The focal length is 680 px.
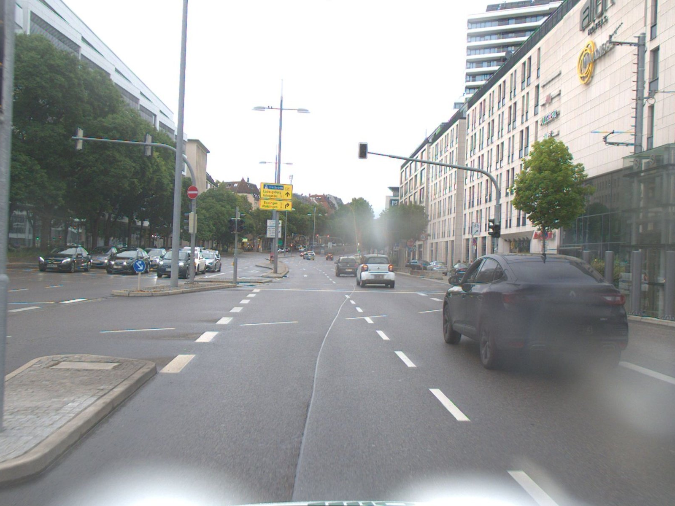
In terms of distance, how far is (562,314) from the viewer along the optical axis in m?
8.30

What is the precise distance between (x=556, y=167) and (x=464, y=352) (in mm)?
27168

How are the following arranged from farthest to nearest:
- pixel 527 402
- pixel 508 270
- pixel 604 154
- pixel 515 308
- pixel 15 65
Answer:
pixel 604 154
pixel 508 270
pixel 515 308
pixel 527 402
pixel 15 65

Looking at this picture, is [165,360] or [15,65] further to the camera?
[165,360]

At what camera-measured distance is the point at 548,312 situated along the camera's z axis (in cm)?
832

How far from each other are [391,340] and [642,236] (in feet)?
38.3

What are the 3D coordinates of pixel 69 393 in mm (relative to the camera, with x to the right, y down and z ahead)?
(-2805, 1402, 7093)

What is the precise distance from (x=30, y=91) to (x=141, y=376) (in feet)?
144

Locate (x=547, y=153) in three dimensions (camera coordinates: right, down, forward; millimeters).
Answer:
(10920, -4953, 35605)

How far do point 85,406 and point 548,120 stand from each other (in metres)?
58.9

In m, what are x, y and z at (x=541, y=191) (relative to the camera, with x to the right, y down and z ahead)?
(11.17, -3.21, 37.48)

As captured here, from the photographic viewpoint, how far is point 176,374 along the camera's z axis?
8.87 meters

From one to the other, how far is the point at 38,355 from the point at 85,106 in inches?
1742

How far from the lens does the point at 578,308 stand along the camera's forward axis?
8.35 m

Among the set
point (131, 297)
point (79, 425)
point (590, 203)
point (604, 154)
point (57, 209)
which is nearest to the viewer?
point (79, 425)

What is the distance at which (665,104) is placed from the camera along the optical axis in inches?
1571

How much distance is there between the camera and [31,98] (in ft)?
173

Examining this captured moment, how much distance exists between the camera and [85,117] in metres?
49.2

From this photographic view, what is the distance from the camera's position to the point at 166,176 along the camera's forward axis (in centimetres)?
6154

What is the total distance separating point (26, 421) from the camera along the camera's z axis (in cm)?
581

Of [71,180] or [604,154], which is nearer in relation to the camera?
[604,154]

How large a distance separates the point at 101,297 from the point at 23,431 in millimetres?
17343

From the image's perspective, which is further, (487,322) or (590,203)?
(590,203)
